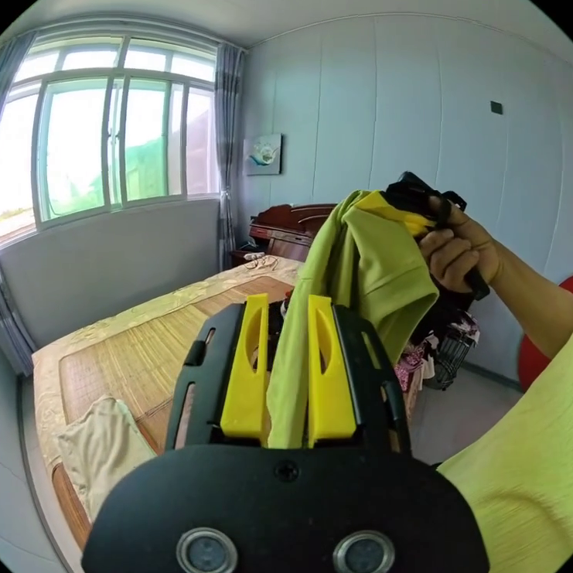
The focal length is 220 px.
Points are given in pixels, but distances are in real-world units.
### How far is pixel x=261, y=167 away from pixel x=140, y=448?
About 261.6 cm apart.

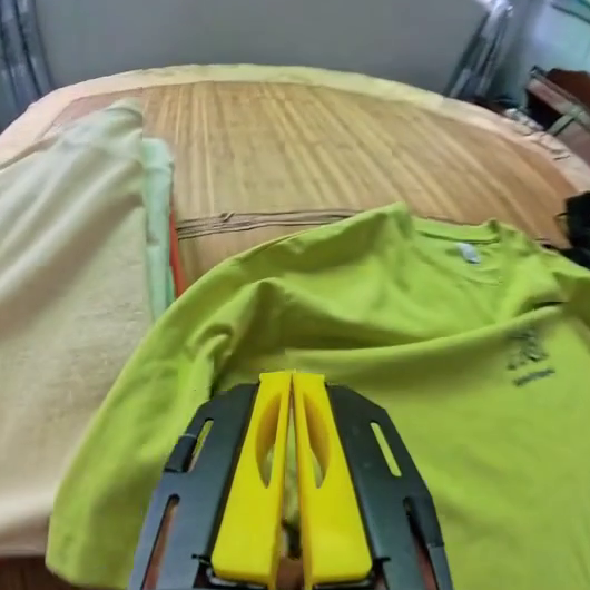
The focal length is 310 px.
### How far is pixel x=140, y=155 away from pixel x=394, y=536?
About 29.7 cm apart.

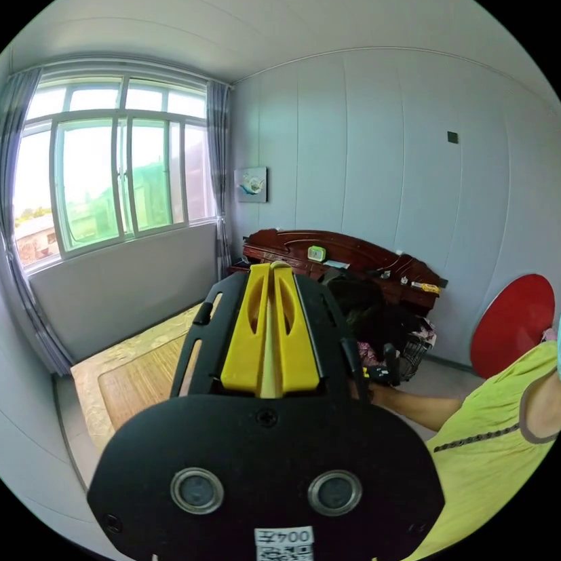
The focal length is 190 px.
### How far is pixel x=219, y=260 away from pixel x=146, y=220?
About 118.2 cm apart.

